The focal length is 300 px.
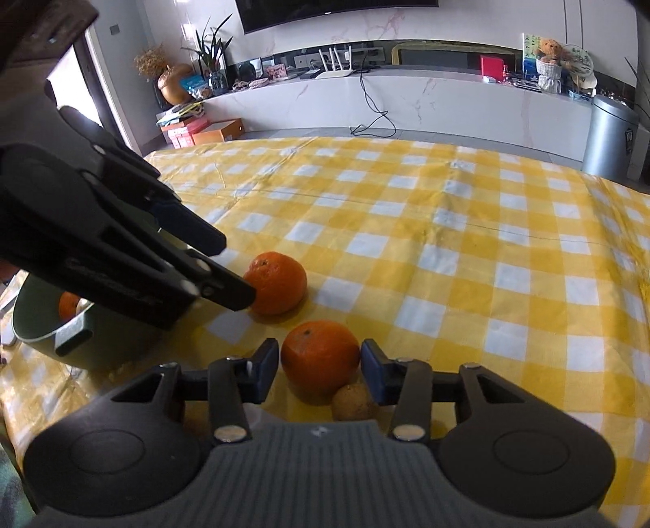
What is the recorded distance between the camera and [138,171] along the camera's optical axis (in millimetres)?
141

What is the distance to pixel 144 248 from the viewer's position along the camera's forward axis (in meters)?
0.090

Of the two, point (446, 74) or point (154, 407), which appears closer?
point (154, 407)

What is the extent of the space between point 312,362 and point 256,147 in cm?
44.3

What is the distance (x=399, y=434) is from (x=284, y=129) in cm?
195.6

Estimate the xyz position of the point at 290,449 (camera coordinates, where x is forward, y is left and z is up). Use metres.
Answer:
(0.052, 0.006, -0.034)

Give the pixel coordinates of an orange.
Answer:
[320, 358]

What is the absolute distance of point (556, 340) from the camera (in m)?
0.156

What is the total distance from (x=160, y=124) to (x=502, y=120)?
2292 millimetres

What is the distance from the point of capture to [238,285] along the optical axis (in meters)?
0.149

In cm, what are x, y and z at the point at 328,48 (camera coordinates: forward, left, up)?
(148.4, -5.0, 137.4)

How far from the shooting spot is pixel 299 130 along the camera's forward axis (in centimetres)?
169.0

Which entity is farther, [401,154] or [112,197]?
[401,154]

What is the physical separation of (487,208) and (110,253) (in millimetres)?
302

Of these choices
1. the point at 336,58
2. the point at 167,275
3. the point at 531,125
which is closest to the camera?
the point at 167,275

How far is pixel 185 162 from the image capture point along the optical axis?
0.518 metres

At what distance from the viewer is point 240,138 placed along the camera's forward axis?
1843 millimetres

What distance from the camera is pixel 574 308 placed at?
165 mm
